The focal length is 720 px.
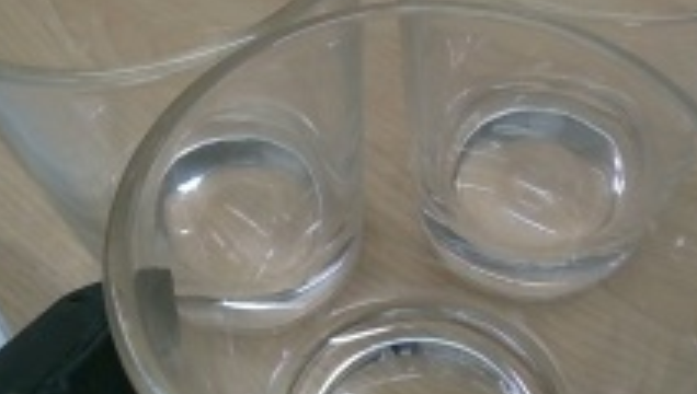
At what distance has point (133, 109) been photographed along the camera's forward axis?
102mm

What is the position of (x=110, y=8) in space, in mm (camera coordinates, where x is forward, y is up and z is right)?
(158, 40, -50)

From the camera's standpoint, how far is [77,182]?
0.391 feet

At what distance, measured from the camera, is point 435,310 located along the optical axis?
16.6cm

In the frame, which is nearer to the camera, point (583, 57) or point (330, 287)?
point (583, 57)

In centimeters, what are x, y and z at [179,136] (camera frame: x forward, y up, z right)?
(9.1, 0.7, -2.1)

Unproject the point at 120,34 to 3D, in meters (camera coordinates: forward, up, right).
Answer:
(0.162, 0.035, -0.049)

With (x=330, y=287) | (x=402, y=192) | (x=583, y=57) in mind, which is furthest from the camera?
(x=402, y=192)

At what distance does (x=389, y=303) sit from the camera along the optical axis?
0.168m

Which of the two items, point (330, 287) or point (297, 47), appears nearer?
point (297, 47)

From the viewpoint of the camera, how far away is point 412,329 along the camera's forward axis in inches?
6.41

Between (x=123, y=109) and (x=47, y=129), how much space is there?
0.014 meters

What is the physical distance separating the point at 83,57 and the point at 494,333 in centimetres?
10.8

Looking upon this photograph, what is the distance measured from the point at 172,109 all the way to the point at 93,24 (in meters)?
0.076

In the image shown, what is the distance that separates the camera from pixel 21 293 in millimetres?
178

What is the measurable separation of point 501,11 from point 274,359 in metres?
0.094

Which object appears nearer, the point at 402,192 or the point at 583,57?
the point at 583,57

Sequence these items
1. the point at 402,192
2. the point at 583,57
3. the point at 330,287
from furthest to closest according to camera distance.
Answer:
the point at 402,192, the point at 330,287, the point at 583,57

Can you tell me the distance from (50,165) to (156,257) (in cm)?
4.8

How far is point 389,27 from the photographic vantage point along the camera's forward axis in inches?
4.22

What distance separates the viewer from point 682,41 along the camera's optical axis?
0.100 meters

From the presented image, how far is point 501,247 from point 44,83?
99mm

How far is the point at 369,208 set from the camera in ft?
0.609
